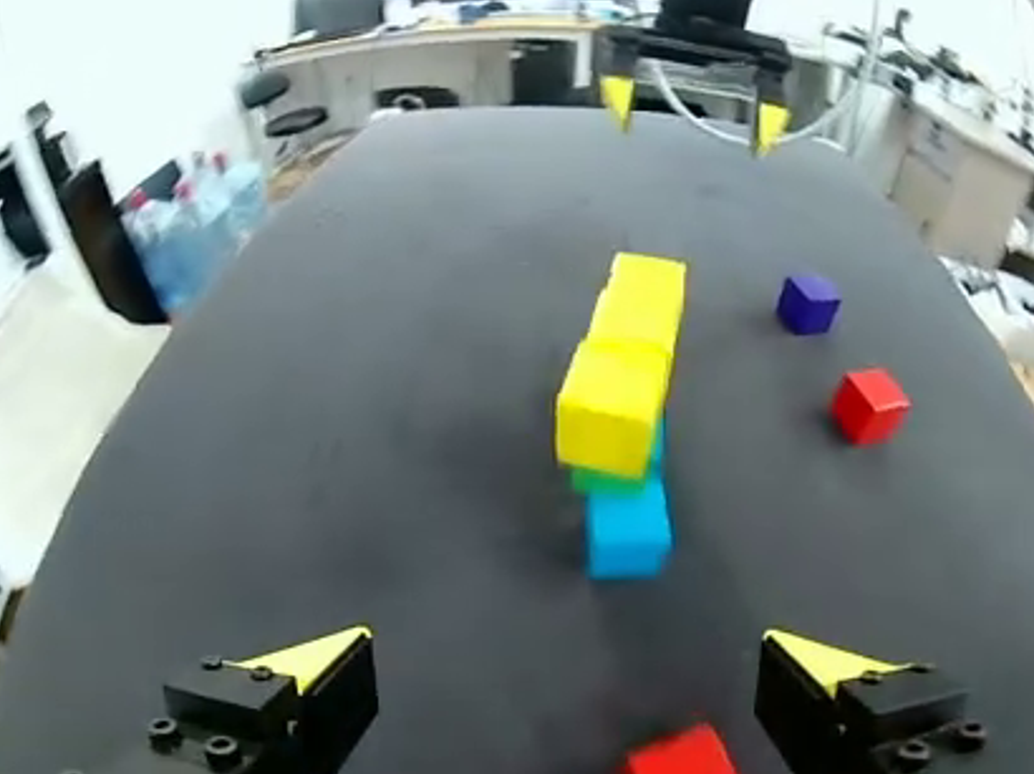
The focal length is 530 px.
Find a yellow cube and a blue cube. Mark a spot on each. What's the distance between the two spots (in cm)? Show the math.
Yellow cube: pixel (609, 402), depth ≈ 16.0 cm
Blue cube: pixel (626, 523), depth ≈ 20.2 cm
Offset in the image plane ≈ 4.4 cm
Depth offset = 20.2 - 16.0 = 4.2 cm
Distance = sqrt(offset in the image plane^2 + depth offset^2) = sqrt(4.4^2 + 4.2^2) = 6.1 cm
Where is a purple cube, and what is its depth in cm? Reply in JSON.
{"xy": [810, 301], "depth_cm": 30.7}
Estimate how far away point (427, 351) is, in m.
0.306
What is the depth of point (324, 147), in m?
2.596
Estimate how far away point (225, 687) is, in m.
0.063
